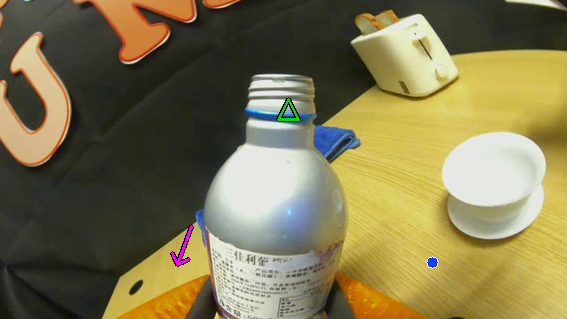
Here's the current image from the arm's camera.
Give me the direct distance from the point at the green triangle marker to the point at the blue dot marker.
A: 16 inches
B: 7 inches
B: 7 inches
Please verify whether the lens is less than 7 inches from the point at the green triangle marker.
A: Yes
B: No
A: Yes
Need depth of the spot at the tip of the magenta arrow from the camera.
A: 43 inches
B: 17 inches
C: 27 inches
B: 17 inches
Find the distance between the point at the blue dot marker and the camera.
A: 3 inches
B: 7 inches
B: 7 inches
